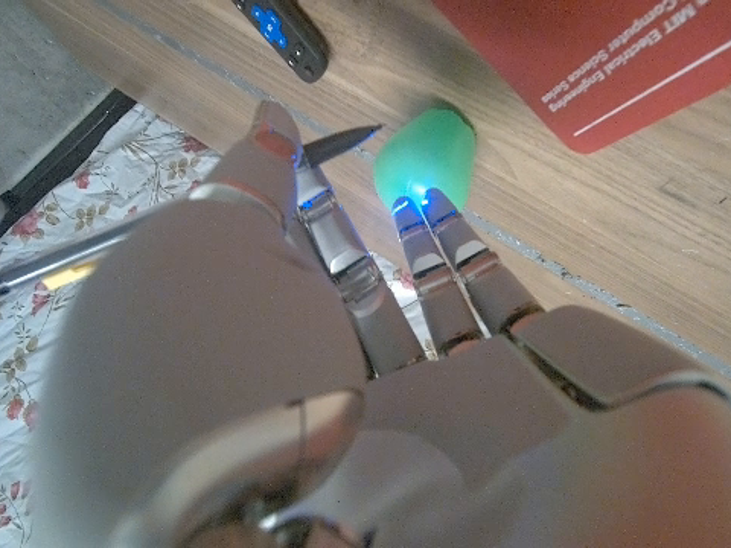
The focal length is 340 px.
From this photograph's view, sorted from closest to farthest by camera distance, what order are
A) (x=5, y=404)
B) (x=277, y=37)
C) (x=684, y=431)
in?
(x=684, y=431)
(x=277, y=37)
(x=5, y=404)

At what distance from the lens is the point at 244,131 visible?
19.88 inches

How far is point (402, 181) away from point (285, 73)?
0.186m

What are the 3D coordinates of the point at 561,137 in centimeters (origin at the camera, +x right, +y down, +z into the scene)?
(9.5, -6.1, 15.8)

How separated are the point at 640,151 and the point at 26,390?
832 millimetres

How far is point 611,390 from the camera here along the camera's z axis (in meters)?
0.056

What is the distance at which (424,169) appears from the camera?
216 mm

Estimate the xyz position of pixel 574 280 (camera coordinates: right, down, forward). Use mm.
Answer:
(202, 6, 308)

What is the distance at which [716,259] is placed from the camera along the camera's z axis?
19.7cm

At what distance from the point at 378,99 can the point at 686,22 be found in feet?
0.678

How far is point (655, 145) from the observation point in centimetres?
16.9

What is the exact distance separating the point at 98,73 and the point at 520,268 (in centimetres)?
84.1

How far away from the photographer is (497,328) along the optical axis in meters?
0.106

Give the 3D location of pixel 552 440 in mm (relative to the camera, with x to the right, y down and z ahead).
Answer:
(30, 24, 50)

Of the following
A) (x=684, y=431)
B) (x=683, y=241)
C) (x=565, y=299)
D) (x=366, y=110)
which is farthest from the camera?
(x=565, y=299)

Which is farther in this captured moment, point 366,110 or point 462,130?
point 366,110

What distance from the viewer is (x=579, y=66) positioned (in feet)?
0.423

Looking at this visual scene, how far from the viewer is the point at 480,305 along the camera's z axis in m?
0.118

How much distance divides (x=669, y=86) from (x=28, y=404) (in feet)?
2.707

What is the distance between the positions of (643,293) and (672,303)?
0.067 feet

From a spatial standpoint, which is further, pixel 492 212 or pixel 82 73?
pixel 82 73

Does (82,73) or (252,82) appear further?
(82,73)

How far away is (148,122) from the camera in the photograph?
2.370 ft
